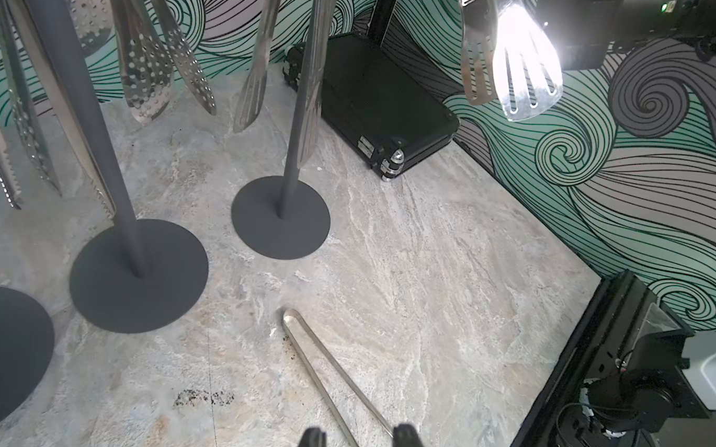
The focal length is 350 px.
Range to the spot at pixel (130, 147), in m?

0.509 m

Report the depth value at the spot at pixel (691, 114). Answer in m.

0.552 m

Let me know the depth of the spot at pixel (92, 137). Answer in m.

0.252 m

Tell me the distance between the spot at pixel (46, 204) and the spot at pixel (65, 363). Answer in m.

0.194 m

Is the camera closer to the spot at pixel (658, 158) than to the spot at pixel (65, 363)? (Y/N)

N

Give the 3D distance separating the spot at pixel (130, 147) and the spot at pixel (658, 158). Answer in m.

0.838 m

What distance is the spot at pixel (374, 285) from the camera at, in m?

0.498 m

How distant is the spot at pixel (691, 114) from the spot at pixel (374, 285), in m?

0.552 m

